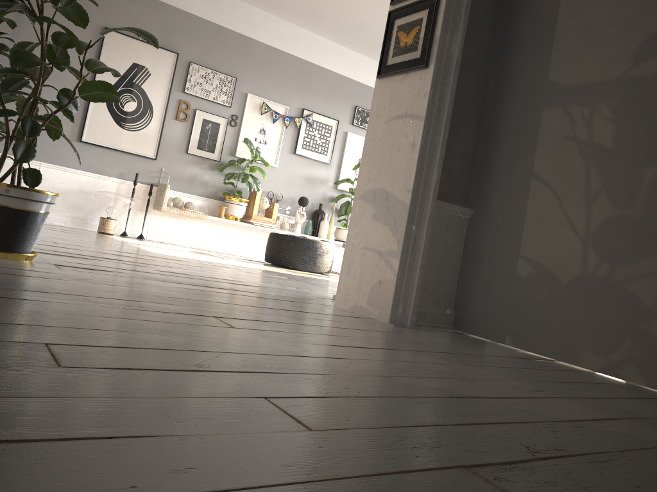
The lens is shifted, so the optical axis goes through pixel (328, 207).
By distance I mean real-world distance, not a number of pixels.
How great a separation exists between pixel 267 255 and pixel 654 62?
429cm

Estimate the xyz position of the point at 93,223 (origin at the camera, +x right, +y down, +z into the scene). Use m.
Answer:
(-2.47, 0.18, 5.98)

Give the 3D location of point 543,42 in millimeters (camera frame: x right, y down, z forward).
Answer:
(1008, -772, 2657)

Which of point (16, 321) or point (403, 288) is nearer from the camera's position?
point (16, 321)

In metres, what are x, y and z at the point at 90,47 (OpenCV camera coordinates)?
(-1.00, -0.68, 2.39)

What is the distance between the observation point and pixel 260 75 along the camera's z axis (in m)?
7.00

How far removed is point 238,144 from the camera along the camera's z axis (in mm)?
6846

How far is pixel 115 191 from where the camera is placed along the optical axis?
6094 mm

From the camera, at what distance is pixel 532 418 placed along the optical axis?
4.02 feet

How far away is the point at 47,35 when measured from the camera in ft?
8.08

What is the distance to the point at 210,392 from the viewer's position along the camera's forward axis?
97 cm

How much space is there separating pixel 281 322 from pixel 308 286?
6.18 ft

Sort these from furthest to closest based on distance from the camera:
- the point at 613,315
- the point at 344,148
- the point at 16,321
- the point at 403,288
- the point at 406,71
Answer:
the point at 344,148 > the point at 406,71 > the point at 403,288 > the point at 613,315 > the point at 16,321

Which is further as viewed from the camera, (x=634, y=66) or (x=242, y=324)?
(x=634, y=66)

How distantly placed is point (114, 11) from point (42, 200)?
14.3 ft

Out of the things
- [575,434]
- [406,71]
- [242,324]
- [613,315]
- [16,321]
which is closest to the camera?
[575,434]

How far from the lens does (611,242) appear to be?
2.21m

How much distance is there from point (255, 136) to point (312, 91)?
3.48 feet

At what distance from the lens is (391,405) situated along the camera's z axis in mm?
1108

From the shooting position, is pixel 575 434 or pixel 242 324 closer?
pixel 575 434

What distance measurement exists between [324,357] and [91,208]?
516 centimetres

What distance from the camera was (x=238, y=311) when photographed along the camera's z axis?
2.02 metres

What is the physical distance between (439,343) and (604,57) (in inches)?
54.7
